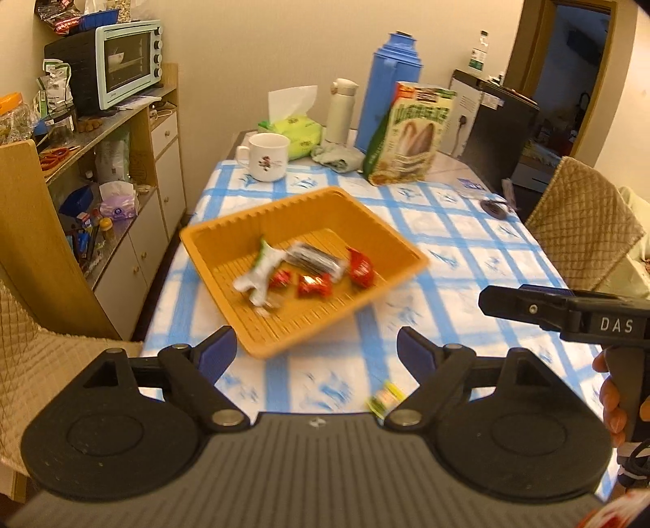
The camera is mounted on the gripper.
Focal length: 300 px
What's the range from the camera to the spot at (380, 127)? 22.7 in
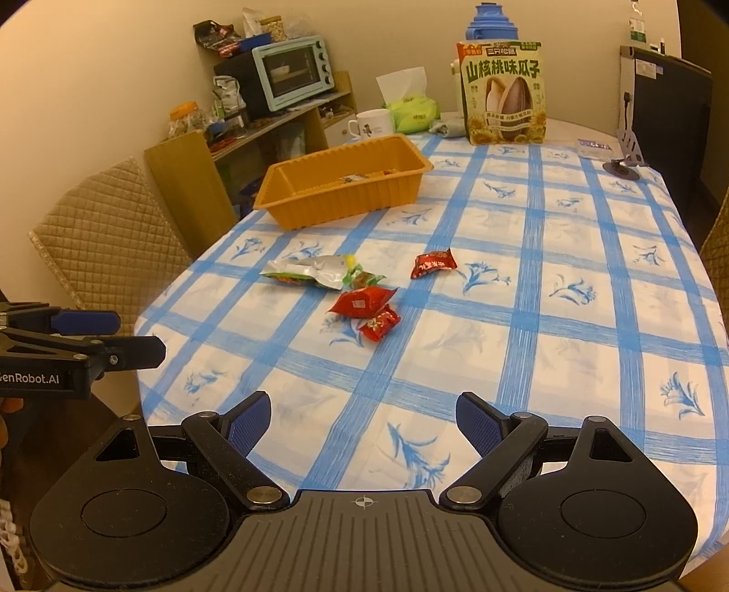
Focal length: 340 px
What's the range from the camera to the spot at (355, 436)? 10.5 in
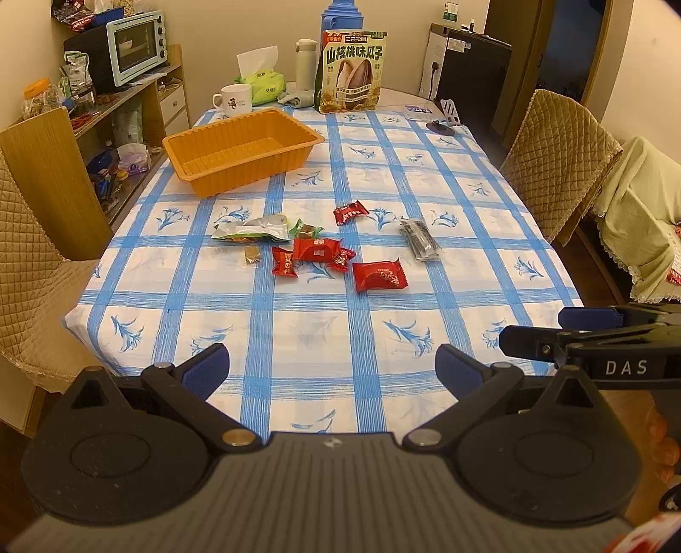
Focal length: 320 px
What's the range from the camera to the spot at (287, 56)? 50.3 in
